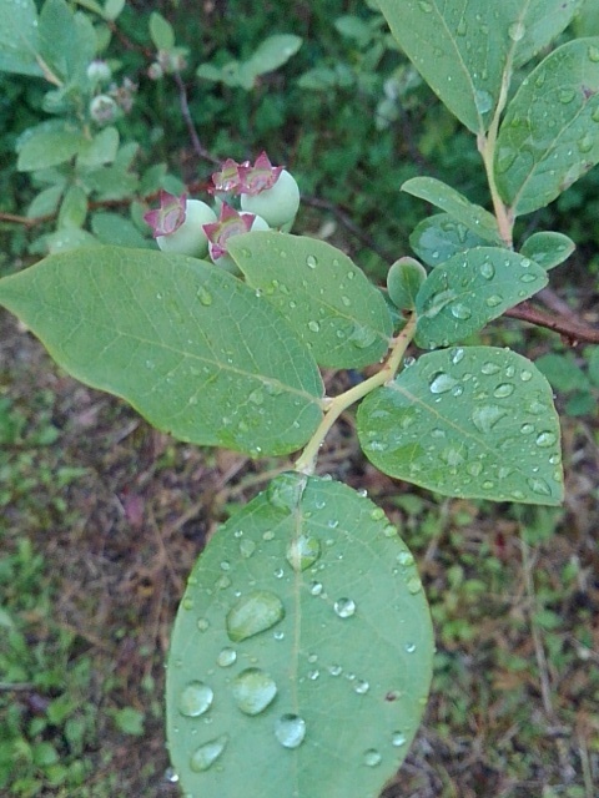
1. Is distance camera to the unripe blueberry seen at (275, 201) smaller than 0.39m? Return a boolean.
true
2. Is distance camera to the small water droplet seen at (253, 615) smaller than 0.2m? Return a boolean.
true
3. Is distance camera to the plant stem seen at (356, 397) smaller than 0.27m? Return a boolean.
true
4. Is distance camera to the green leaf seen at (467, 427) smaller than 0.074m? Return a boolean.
false
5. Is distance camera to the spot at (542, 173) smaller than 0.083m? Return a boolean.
false
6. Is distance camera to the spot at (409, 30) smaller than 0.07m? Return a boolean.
false
